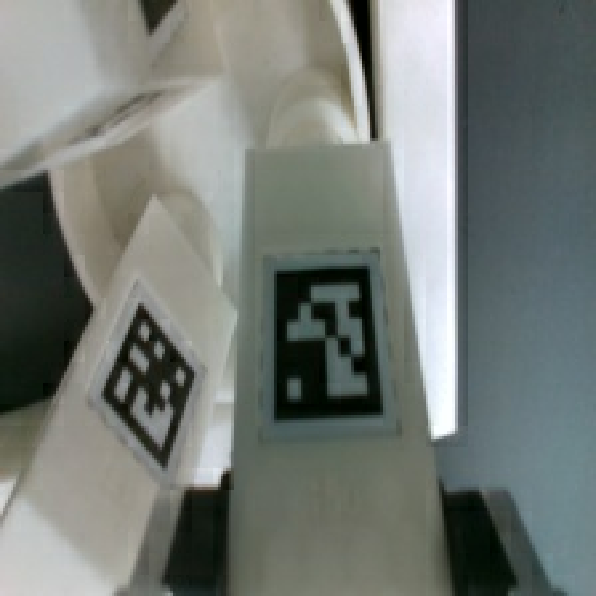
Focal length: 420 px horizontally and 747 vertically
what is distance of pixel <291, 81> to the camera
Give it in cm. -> Approximately 14.4cm.
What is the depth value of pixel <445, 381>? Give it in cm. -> Approximately 15.4cm.
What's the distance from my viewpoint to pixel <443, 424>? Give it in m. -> Approximately 0.158m.
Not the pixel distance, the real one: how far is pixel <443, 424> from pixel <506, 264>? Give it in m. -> Approximately 0.047m.
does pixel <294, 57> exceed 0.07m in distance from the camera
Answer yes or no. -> Yes.
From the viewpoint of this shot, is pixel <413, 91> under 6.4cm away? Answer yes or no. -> No.
